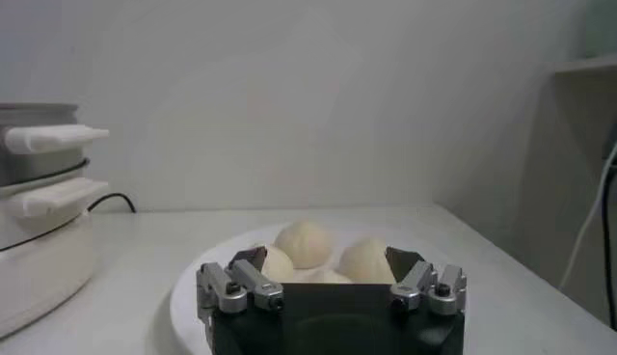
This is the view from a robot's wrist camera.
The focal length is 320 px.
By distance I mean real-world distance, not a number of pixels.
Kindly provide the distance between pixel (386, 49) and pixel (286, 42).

roughly 19.1 centimetres

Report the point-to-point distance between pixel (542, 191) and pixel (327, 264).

Estimated: 56.0 centimetres.

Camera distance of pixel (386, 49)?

It's 60.6 centimetres away.

